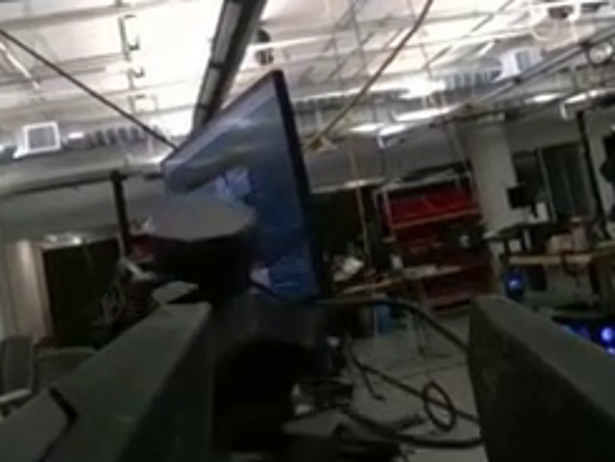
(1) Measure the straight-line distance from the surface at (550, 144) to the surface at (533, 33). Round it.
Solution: 0.8 m.
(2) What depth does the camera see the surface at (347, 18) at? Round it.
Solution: 5.1 m.
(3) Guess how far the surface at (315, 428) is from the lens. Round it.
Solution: 0.5 m.
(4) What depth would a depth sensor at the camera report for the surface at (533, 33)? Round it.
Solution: 5.6 m.
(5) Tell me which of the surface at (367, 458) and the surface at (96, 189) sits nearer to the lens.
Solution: The surface at (367, 458).
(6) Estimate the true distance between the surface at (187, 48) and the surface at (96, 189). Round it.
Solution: 1.1 m.
